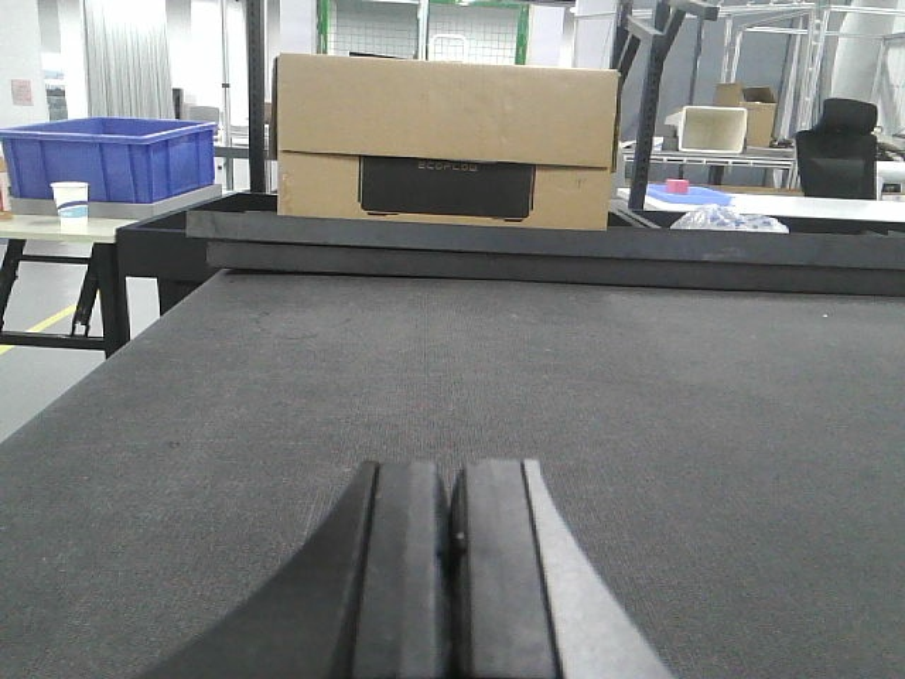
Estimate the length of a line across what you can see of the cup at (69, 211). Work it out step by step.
Real span ≈ 9.4 cm
Endpoints: (69, 181), (69, 229)
Span in the image = 229 - 181 = 48 px
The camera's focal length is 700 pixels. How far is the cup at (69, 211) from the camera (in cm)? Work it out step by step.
Distance from the camera = focal length × real span / span in the image = 700 × 9.4 / 48 = 137.1 cm
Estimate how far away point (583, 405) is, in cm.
56.8
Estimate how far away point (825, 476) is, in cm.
47.5
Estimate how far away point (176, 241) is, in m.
1.30
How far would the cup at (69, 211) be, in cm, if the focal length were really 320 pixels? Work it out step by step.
Distance from the camera = focal length × real span / span in the image = 320 × 9.4 / 48 = 62.7 cm
